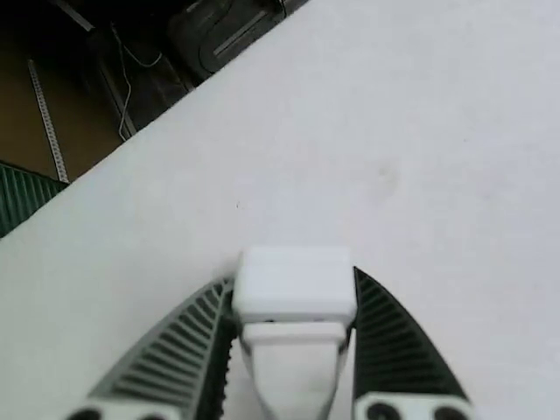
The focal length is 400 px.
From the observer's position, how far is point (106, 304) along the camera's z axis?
19.6 centimetres

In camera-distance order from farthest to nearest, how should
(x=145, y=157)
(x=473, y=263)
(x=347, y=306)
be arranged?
(x=145, y=157), (x=473, y=263), (x=347, y=306)

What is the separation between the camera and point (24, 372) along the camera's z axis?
20.5 cm

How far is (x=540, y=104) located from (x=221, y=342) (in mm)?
142

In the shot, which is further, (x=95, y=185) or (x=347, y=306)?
(x=95, y=185)

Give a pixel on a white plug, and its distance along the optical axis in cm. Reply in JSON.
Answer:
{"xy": [292, 293], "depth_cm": 10.5}

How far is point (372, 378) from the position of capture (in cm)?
8.6

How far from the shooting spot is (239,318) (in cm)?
10.5

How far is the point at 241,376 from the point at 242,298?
0.249 ft

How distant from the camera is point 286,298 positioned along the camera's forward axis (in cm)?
10.4

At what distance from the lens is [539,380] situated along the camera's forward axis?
13.4 cm

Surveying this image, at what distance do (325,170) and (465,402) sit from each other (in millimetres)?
105

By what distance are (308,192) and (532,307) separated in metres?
0.09

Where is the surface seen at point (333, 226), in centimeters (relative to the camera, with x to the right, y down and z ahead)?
(2.6, 0.9, 16.5)

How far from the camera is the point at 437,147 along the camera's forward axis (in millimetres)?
157

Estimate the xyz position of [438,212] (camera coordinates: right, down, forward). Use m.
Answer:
(0.064, 0.003, 0.153)

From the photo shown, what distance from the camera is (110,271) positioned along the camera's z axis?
0.655 ft

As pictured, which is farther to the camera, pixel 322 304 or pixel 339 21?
pixel 339 21
